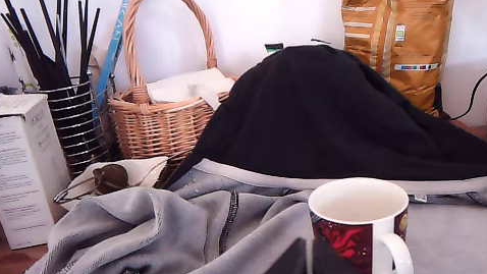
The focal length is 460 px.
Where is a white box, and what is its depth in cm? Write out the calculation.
Location: (18, 165)
Opposite edges: (2, 95), (45, 243)
Size in pixels = sqrt((45 - 2)**2 + (243 - 95)**2) = 154 px
True size ~ 17.7 cm
Depth = focal length * true size / size in pixels = 460 * 17.7 / 154 = 52.9 cm
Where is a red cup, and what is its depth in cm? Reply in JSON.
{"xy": [359, 233], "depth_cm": 36.1}
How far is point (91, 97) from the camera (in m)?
0.621
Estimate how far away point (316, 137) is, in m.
0.541
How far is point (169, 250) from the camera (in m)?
0.424
